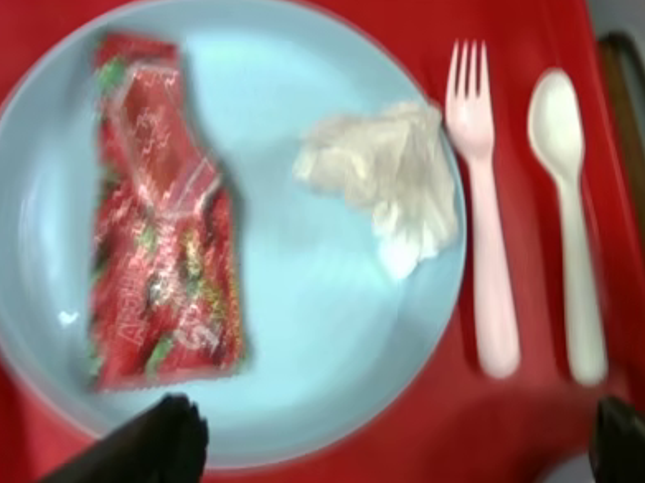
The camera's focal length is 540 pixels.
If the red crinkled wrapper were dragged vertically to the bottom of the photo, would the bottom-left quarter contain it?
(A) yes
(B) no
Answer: A
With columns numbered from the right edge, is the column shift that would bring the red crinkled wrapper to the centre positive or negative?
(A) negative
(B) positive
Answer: A
